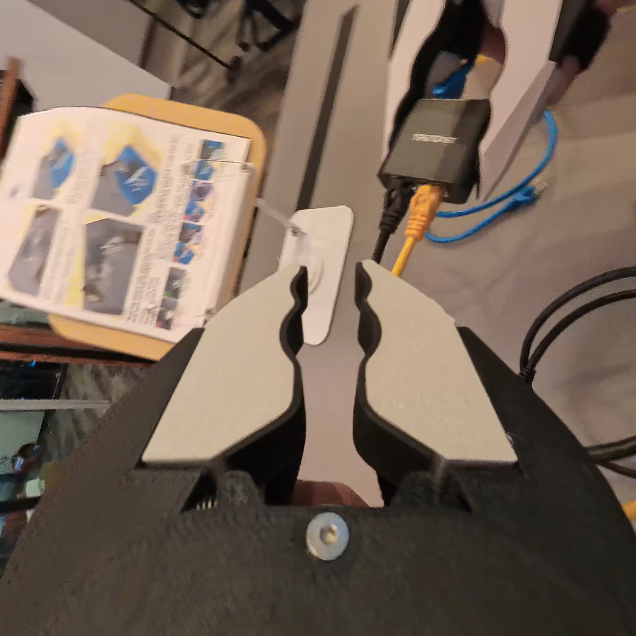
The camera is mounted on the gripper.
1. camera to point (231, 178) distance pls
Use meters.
0.448 meters
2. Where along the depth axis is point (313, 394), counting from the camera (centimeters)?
53.8 centimeters
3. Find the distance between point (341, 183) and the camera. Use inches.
22.2 inches
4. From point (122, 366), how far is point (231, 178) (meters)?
3.922 meters
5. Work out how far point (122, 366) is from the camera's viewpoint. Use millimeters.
3792 millimeters
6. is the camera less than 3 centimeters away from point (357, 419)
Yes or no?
no
